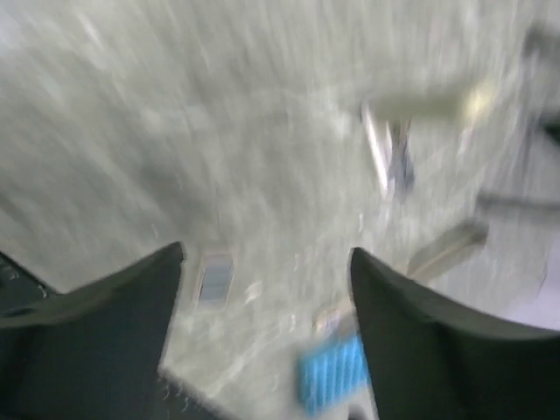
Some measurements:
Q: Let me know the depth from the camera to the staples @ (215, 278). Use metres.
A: 0.313
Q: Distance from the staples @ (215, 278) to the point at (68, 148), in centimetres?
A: 16.2
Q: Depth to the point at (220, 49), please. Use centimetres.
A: 22.2
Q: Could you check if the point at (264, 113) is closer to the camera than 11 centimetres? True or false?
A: False.
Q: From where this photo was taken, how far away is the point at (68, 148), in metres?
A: 0.207
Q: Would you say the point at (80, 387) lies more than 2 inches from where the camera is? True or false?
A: True.
